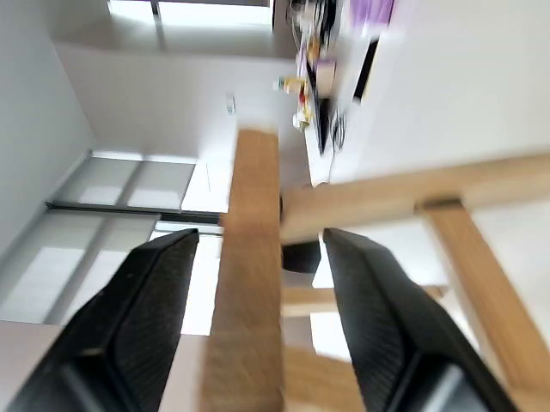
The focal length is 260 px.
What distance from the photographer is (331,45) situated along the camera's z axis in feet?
2.935

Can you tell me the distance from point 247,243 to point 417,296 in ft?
0.181

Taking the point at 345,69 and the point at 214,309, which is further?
the point at 345,69

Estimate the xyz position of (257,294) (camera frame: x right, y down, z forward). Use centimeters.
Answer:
(-0.4, 2.4, 8.4)

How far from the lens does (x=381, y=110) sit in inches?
19.37

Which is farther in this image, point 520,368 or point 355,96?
point 355,96

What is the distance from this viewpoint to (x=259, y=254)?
9.3 centimetres

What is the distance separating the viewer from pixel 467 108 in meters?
0.275

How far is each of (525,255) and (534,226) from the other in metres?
0.023

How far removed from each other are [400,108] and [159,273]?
0.465 m

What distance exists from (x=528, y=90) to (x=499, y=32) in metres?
0.075

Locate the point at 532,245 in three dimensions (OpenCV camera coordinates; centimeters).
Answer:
(20.1, 1.9, 19.7)

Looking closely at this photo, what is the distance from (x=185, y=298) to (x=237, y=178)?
2.09 inches

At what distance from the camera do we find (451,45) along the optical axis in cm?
30.4

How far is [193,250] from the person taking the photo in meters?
0.095

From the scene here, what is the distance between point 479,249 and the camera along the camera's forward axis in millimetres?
123

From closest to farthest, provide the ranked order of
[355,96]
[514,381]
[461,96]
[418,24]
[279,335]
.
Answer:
1. [279,335]
2. [514,381]
3. [461,96]
4. [418,24]
5. [355,96]

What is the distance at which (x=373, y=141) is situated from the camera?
20.36 inches

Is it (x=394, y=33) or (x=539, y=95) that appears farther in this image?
(x=394, y=33)

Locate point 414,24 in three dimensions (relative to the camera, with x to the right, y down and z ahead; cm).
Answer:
(21.7, -29.2, 38.5)

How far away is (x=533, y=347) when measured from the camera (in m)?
0.103

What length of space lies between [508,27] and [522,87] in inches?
2.47

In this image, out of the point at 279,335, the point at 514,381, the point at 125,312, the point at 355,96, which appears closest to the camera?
the point at 125,312
